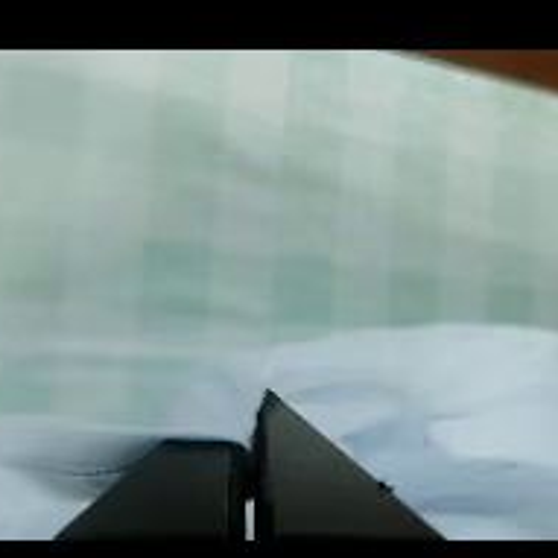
i need the depth for the point at <305, 150>
(Unit: centimeters) A rough figure will do.
About 42 centimeters.

Depth of the point at <436, 284> from the viewer? (Unit: centimeters) A rough figure will do.
About 45 centimeters.

Determine whether the point at <223, 71> or the point at <1, 162> is closer to the camera.
The point at <1, 162>.

Is the camera closer to the point at <439, 214> than to the point at <89, 223>? Yes or no?
No.

Estimate the camera's range to the point at <36, 346>. (Unit: centimeters) A rough figure will do.
About 35 centimeters.

How far apart, point to point, are the point at <1, 162> and the point at <223, 71>? (Unit: centimeters) A rough figure will do.
About 13 centimeters.

